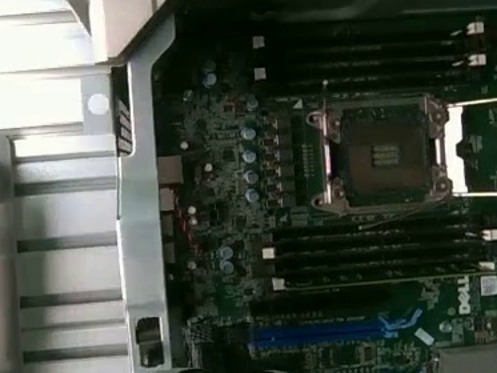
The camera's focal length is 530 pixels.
**Question:** If the CPU socket were pushed directly toward the centre of the photo, which way would it move in the image, left or right?
**Answer:** Left.

**Question:** Which vertical edge of the frame is the closest one to the CPU socket, right or left?
**Answer:** Right.

**Question:** In an upside-down mirrored copy of this picture, flipped only top to bottom, which half holds the part of the motherboard at (375, 184): left or right?
**Answer:** Right.

